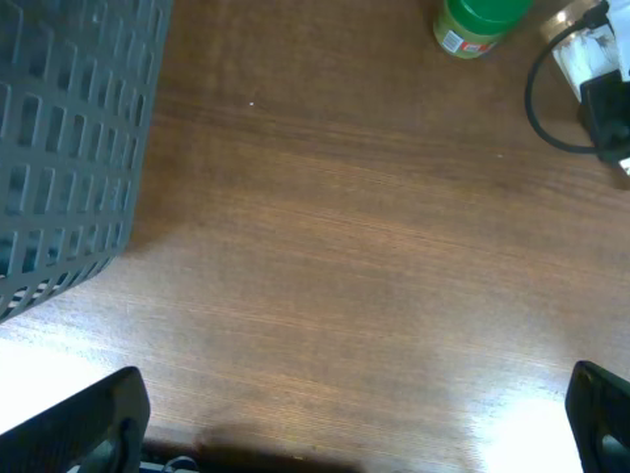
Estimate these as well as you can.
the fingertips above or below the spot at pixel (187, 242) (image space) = below
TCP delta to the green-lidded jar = right by 3.6 inches, then up by 3.1 inches, then forward by 12.4 inches
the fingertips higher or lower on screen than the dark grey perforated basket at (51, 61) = lower
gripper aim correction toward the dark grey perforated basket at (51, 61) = left by 6.6 inches, then up by 2.3 inches
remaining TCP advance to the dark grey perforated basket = 7.0 inches
